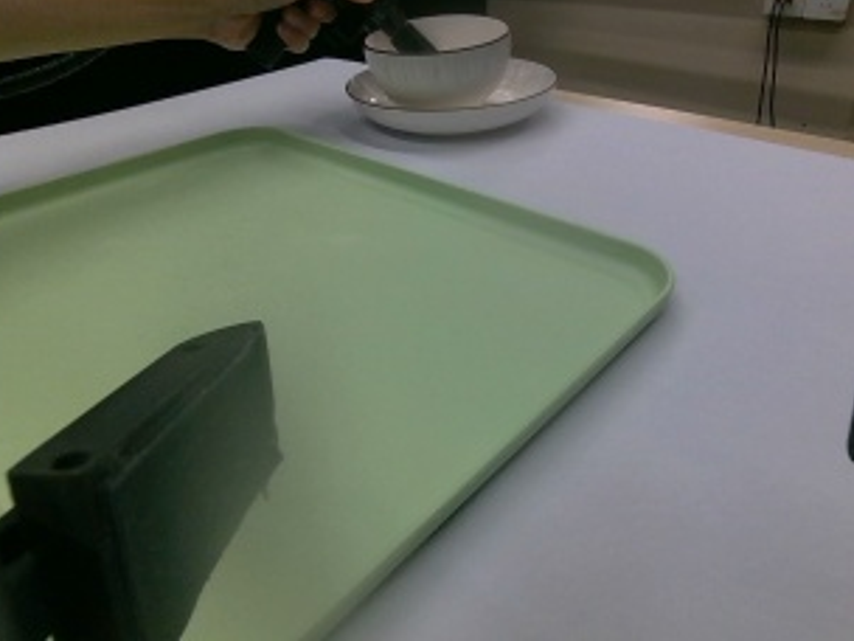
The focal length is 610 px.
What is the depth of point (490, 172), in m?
0.423
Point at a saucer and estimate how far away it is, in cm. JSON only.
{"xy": [428, 122], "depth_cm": 46.2}
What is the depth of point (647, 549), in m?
0.182
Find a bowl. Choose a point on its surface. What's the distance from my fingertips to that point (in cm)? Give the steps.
Where the fingertips would meet: pixel (555, 338), depth ≈ 11.2 cm
Bowl: pixel (448, 77), depth ≈ 47.3 cm
Forward = object depth − fingertip depth = 47.3 − 11.2 = 36.1 cm
Right of the fingertips ≈ -5.5 cm
Down from the fingertips ≈ -18.1 cm
Total distance = √(forward² + right² + down²) = √(36.1² + (-5.5)² + (-18.1)²) = 40.8 cm
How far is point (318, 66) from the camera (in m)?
0.704
